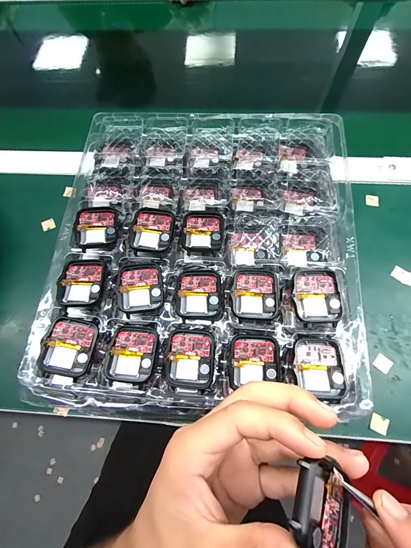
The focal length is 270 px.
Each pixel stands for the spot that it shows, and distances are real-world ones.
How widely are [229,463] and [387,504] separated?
8.4 cm

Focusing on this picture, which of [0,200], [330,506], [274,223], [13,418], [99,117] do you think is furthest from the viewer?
[13,418]

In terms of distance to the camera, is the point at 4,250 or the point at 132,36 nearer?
the point at 4,250

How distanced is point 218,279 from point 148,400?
0.110 metres

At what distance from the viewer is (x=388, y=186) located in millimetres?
354

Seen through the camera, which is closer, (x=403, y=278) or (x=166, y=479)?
(x=166, y=479)

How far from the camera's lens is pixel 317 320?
0.216 metres

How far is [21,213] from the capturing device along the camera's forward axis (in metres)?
0.350

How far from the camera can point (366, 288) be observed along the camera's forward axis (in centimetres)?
30.9

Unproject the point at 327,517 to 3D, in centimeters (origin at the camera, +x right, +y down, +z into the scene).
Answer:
(5.8, 11.6, 13.0)

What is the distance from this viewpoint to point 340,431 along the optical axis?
0.855 feet

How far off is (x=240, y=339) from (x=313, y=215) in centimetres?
13.5

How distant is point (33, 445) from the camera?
874 millimetres

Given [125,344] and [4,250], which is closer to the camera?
[125,344]

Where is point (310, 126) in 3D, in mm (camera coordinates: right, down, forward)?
(111, -157, 288)

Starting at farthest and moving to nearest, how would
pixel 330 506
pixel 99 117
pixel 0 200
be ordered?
1. pixel 0 200
2. pixel 99 117
3. pixel 330 506

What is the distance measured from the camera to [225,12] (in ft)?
1.857

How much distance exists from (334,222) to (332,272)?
0.056 metres

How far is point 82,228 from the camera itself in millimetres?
251

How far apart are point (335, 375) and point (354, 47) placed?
73.0 cm

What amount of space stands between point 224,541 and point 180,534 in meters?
0.024

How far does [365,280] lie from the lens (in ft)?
1.025

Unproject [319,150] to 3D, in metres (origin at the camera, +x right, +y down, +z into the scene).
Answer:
(0.121, -0.132, 0.289)
